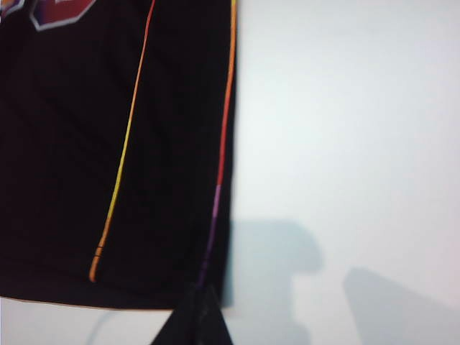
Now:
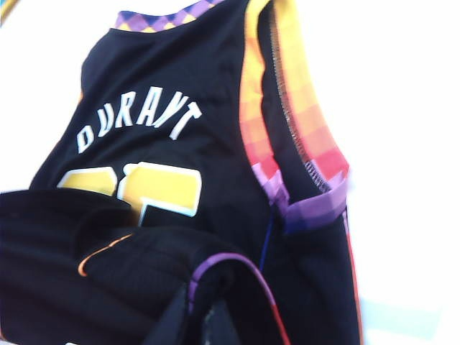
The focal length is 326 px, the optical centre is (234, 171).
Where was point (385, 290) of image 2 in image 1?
[257, 106]
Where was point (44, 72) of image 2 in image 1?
out of view
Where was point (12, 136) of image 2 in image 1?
out of view
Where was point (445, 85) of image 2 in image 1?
out of view
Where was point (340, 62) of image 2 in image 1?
out of view
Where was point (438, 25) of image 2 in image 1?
out of view
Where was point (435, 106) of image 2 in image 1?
out of view
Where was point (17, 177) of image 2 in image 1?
out of view
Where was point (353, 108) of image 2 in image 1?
out of view
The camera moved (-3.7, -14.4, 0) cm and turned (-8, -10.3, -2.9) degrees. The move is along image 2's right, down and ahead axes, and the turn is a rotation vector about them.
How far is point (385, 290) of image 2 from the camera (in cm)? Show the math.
In image 1: (257, 106)
Lens distortion: small
Without the rotation = (257, 106) rotated by (8, 10.3, 2.9) degrees = (324, 57)
Shift in y = 57 − 290 = -233 px
Pixels from centre = 57 − 171 = -114 px
Depth = (focal length × move down − pixels from centre × move ahead) / shift = (326 × (-14.4) − (-114) × 0) / (-233) = (-4694.4 − 0) / (-233) = -4694.4 / (-233) = 20.1 cm
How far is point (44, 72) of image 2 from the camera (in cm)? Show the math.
In image 1: out of view, so can't triangulate
Estimated depth ≈ 50.7 cm
